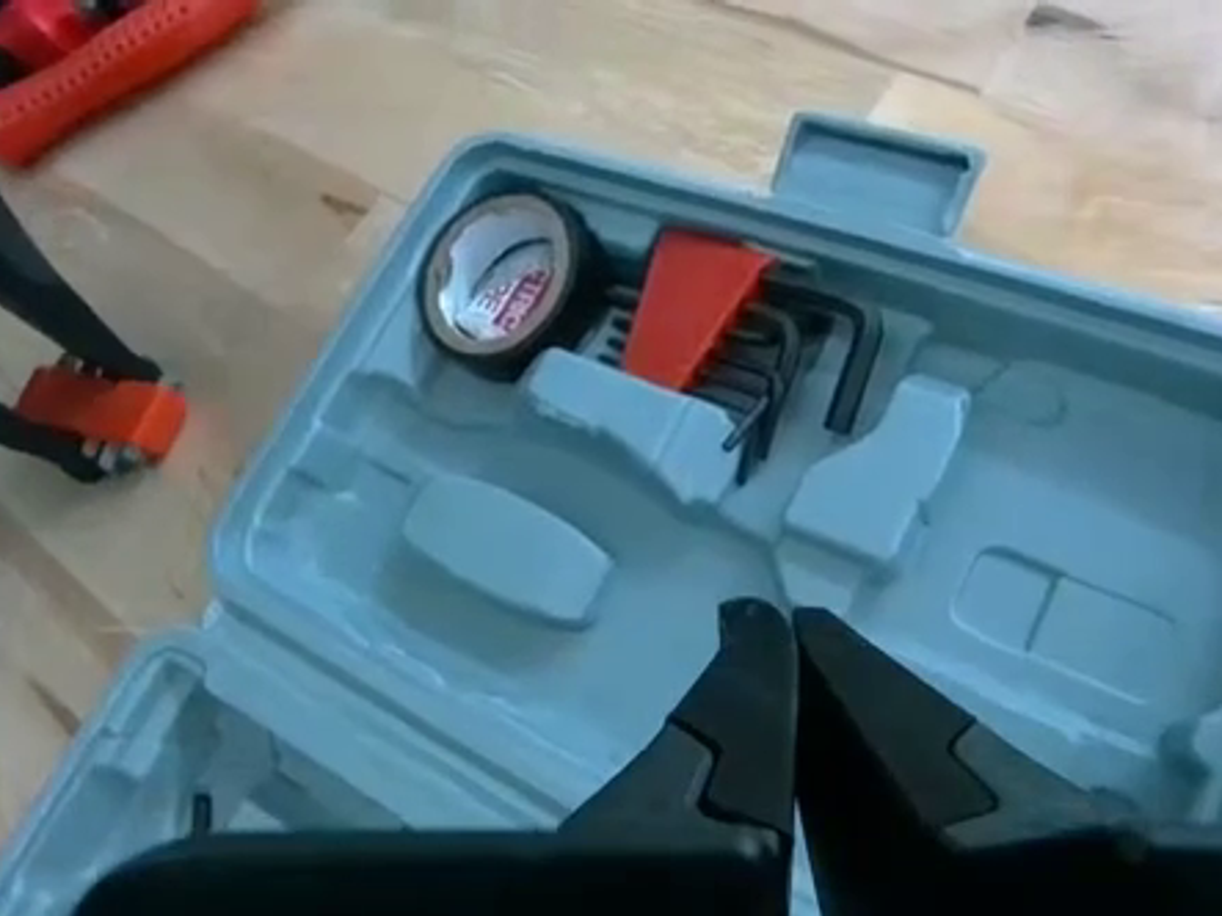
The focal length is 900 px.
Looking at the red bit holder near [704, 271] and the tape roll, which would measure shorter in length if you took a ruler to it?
The red bit holder
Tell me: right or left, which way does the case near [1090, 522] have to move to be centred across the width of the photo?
Left
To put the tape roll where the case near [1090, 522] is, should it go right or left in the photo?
Right
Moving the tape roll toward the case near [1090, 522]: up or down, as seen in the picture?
Down
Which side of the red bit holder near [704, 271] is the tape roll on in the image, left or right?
Left
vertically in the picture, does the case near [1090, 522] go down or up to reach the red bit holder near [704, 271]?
Up
